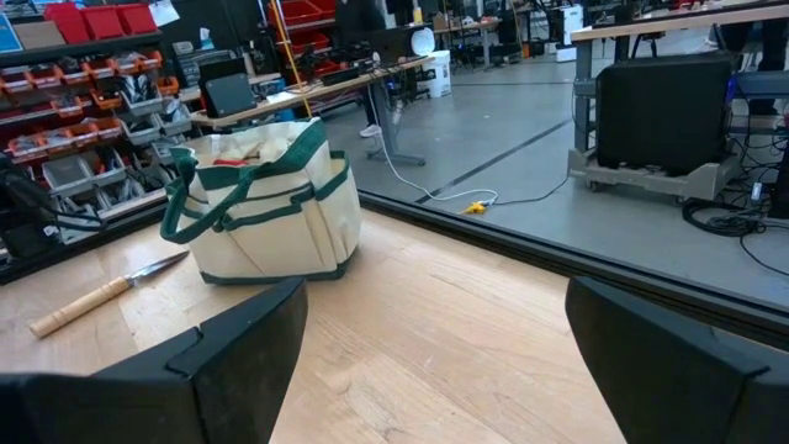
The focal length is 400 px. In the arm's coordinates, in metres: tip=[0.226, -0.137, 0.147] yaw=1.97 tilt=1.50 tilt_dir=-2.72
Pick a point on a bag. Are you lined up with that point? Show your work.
Bag: at (266, 202)
Where the gripper would land, going straight down: below the picture
Offset right in the picture ~ -0.136 m
Offset up in the picture ~ 0.233 m
Picture right, in the arm's axes = (cos(yaw), sin(yaw)) = (cos(1.97), sin(1.97)) = (-0.389, 0.921)
Picture up, in the arm's axes = (-sin(yaw), cos(yaw)) = (-0.921, -0.389)
Move = offset right * picture right + offset up * picture up = -0.136 * (-0.389, 0.921) + 0.233 * (-0.921, -0.389) = (-0.162, -0.216) m
New position = tip + move = (0.226, -0.137) + (-0.162, -0.216) = (0.064, -0.353) m
Length of the move = sqrt((-0.162)**2 + (-0.216)**2) = 0.270 m
Lined up (within 0.02 m)? 0.270 >= 0.02, so no
